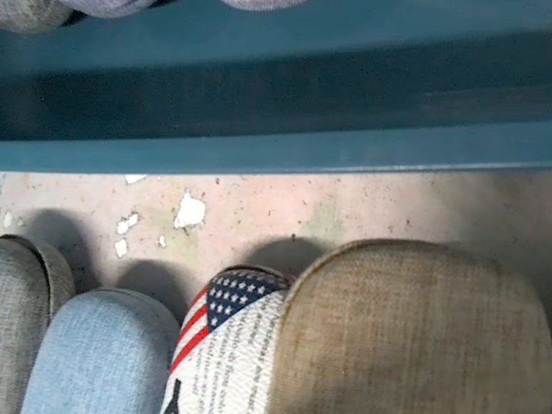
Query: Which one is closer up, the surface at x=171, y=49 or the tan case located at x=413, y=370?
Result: The tan case located at x=413, y=370
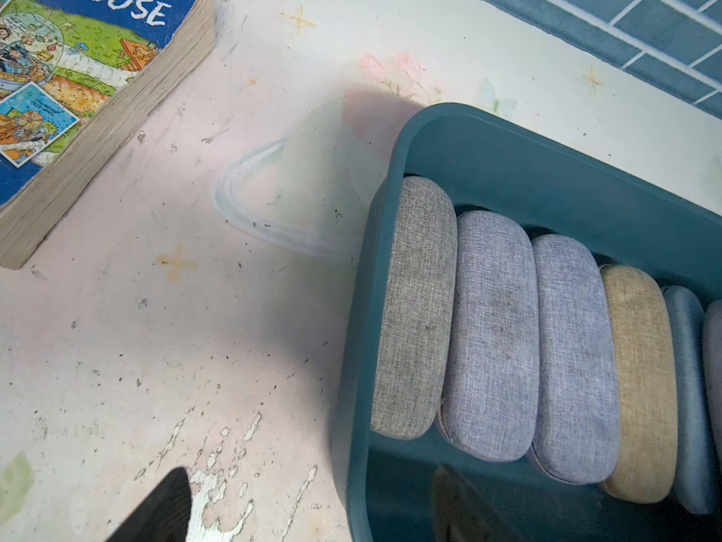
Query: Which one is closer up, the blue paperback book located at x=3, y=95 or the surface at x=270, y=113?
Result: The blue paperback book located at x=3, y=95
